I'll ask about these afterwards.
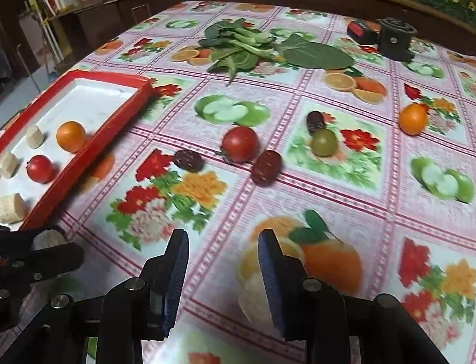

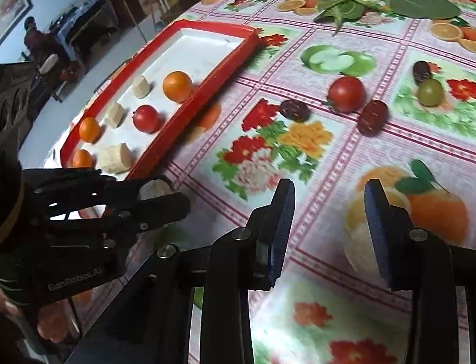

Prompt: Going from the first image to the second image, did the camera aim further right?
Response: no

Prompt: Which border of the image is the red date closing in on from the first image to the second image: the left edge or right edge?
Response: right edge

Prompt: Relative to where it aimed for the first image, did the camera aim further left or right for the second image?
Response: left

